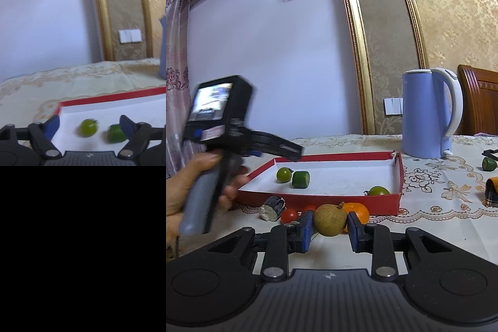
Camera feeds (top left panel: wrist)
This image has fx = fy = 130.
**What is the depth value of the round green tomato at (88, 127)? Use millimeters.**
223 millimeters

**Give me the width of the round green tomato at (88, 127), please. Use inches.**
1.3 inches

